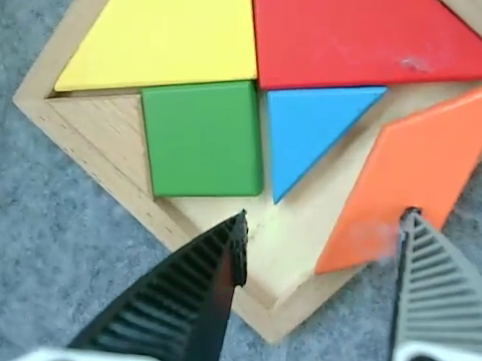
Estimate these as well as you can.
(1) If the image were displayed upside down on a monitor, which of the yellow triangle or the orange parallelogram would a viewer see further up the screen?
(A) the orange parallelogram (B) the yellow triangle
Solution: A
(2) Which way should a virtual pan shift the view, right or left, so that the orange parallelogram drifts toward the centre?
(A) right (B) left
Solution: A
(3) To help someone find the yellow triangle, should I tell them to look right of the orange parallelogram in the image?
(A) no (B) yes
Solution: A
